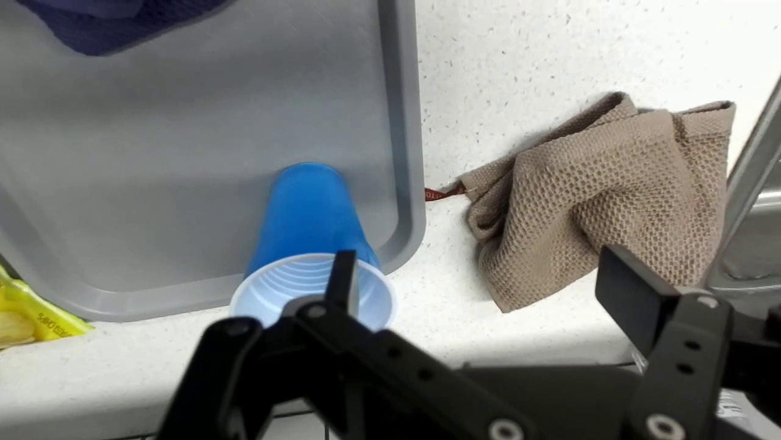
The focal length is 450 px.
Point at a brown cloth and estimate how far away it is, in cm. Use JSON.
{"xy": [609, 195], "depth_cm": 34.6}
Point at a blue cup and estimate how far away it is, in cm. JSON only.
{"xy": [307, 214], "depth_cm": 26.2}
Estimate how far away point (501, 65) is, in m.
0.309
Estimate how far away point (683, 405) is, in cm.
7.2
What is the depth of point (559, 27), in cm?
30.0
